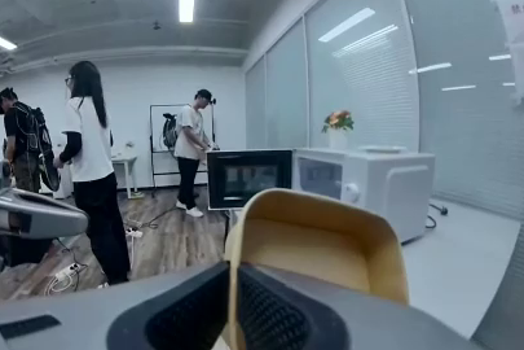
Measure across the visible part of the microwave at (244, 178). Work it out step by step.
True span ≈ 34.1 cm
Endpoints: (209, 180), (291, 177)
Span in pixels = √((291 - 209)² + (180 - 177)²) = 82 px
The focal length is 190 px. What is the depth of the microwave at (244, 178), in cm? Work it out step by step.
Distance = focal length · true span / span in pixels = 190 · 34.1 / 82 = 79.0 cm
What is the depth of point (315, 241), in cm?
15.7
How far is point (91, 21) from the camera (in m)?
2.618
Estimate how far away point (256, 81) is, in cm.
316.5
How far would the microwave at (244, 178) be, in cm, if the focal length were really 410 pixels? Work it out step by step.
Distance = focal length · true span / span in pixels = 410 · 34.1 / 82 = 170.5 cm
